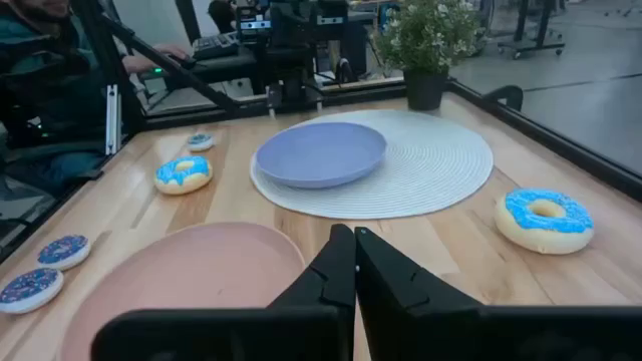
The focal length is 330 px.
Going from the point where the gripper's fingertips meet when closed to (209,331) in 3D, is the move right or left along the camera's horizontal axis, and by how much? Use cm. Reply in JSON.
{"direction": "left", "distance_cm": 2.3}

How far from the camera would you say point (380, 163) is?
1.589 ft

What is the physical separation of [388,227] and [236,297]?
175 millimetres

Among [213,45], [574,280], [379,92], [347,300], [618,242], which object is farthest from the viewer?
[213,45]

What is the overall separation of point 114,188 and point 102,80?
31.0 centimetres

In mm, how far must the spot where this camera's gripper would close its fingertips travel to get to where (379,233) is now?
254

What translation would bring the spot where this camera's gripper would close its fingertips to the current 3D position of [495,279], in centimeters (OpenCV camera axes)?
(14.2, 6.6, 17.6)

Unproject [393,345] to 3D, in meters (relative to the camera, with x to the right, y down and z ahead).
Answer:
(0.015, 0.033, 0.066)

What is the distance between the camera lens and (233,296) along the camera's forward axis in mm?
289

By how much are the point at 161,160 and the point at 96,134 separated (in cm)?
26.1

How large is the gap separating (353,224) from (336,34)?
355 millimetres

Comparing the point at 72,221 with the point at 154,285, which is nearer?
the point at 154,285

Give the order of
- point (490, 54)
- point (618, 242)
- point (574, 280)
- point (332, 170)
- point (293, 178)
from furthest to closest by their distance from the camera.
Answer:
point (490, 54)
point (332, 170)
point (293, 178)
point (618, 242)
point (574, 280)

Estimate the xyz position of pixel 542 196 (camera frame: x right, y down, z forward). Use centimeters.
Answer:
(22.7, 1.3, 33.2)

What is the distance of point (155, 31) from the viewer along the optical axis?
2.334 meters

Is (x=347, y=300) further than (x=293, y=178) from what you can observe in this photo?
No

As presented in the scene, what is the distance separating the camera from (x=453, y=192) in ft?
1.317

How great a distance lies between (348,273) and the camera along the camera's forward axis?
7.2cm

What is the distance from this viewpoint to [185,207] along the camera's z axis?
441 mm

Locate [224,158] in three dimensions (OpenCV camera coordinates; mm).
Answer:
(-169, -42, 564)

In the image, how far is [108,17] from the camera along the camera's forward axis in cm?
62.4

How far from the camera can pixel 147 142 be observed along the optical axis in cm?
67.2

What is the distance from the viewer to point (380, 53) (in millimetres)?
638

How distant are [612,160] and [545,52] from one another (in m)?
3.636

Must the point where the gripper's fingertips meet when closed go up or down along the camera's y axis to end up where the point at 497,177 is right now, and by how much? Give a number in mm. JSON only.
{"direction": "up", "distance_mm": 25}

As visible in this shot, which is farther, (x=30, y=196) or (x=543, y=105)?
(x=543, y=105)

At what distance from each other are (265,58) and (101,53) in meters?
0.322
